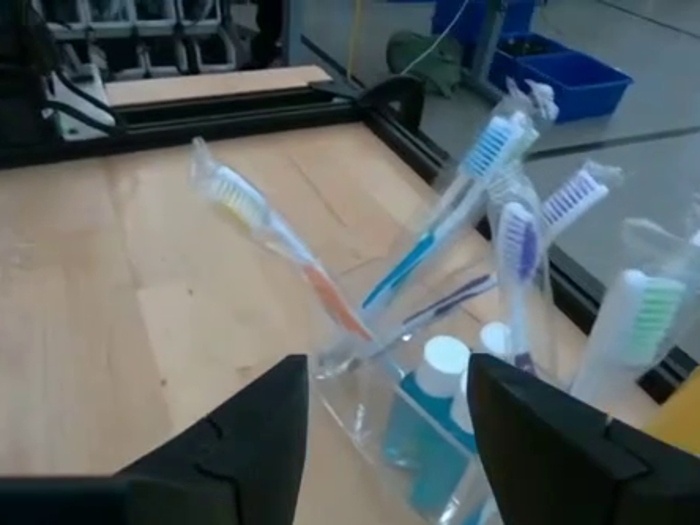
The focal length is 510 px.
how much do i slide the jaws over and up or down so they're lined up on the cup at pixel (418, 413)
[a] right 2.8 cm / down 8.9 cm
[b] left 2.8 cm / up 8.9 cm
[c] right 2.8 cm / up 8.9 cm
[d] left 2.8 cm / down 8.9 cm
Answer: a
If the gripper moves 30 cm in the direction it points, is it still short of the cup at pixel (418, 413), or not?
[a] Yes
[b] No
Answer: b
